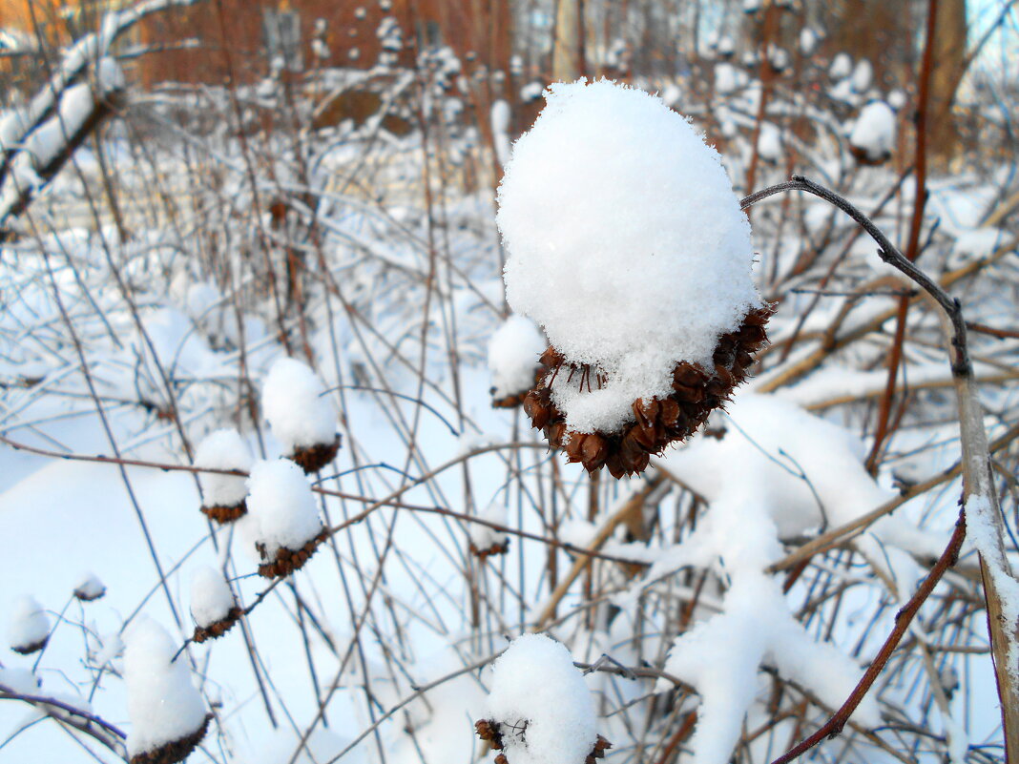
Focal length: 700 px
breadth of the snow cap on seed head at pixel (622, 244) = 4.4 centimeters
real distance the snow cap on seed head at pixel (622, 244) to the brown seed pod at pixel (648, 412) = 3.0 centimeters
the brown seed pod at pixel (648, 412) depth estimate = 12.5 centimeters
the brown seed pod at pixel (648, 412) longest dimension = 4.4 centimeters
